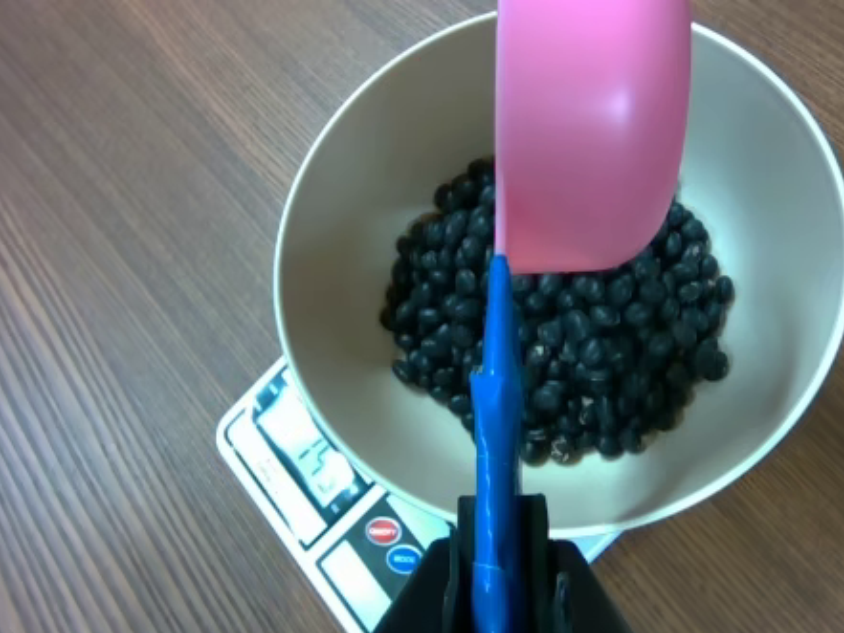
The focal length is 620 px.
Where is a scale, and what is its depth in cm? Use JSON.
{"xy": [353, 532], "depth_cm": 25.2}
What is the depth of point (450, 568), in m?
0.081
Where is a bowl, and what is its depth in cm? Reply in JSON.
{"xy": [408, 130], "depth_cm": 22.3}
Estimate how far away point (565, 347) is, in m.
0.215
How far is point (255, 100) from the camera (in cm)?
34.4
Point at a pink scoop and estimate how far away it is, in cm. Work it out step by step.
Pixel: (592, 54)
Edge pixels: (496, 136), (684, 136)
Span in pixels = 684 - 496 = 188 px
Real span ≈ 3.6 cm
Distance = focal length · real span / span in pixels = 620 · 3.6 / 188 = 11.9 cm
